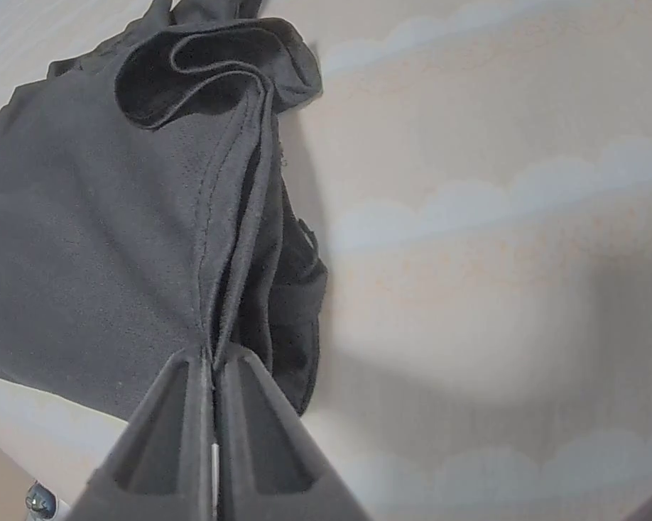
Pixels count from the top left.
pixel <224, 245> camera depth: 10.9 cm
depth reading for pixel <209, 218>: 11.7 cm
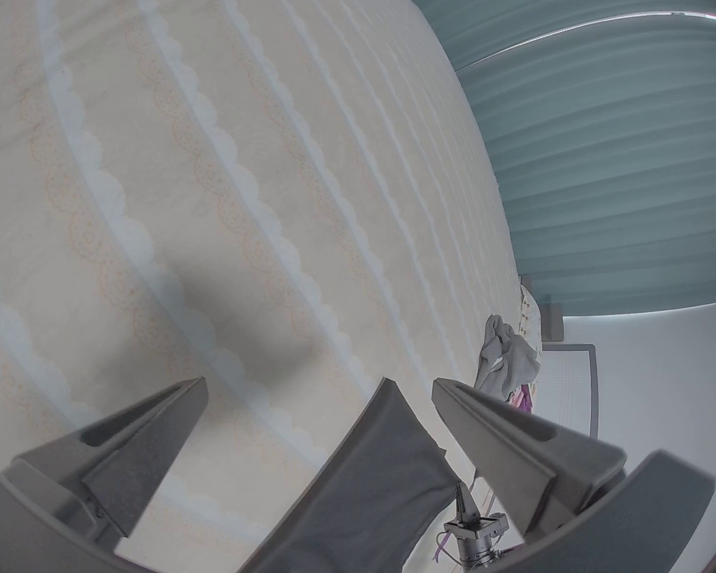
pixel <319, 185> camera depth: 18.9 cm
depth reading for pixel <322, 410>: 18.0 cm
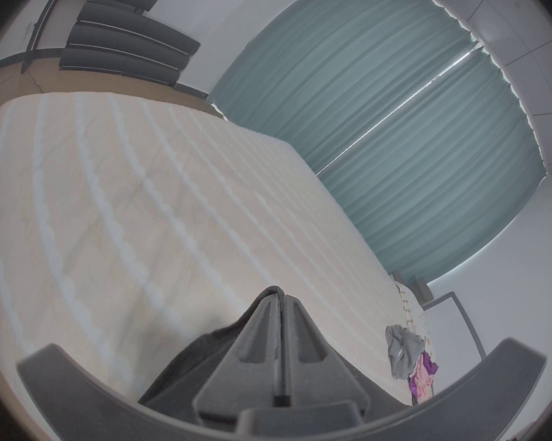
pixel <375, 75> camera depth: 98.0 cm
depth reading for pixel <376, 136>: 117.2 cm
